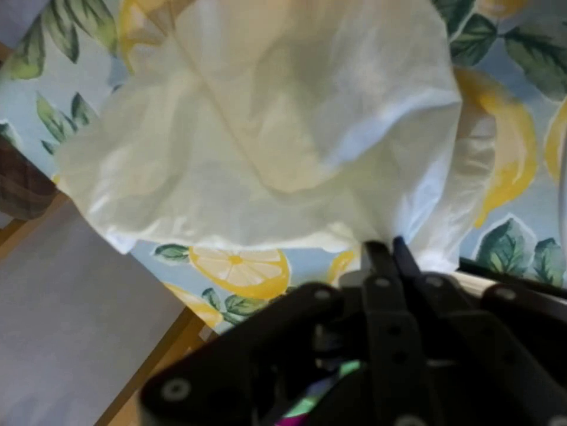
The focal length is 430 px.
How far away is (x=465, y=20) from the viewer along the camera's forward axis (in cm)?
16.2

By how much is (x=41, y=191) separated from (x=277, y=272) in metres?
0.763

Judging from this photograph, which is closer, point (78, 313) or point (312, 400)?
point (312, 400)

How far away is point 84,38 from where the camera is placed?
227 mm

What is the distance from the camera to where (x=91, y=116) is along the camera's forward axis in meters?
0.264

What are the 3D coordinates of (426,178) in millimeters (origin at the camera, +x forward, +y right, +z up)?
(143, 48, 12)

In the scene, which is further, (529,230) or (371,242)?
(529,230)

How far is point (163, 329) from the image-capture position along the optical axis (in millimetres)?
1523

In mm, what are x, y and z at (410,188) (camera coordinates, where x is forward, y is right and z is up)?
(144, 43, 8)

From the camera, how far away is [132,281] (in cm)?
144.5

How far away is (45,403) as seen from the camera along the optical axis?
1.221 metres

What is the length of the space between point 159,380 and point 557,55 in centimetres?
17.3

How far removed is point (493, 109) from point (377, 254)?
88mm

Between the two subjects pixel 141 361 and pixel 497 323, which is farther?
pixel 141 361

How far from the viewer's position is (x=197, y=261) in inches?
12.94

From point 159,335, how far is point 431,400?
154.9 centimetres

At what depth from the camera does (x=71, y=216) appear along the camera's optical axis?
1.315 metres
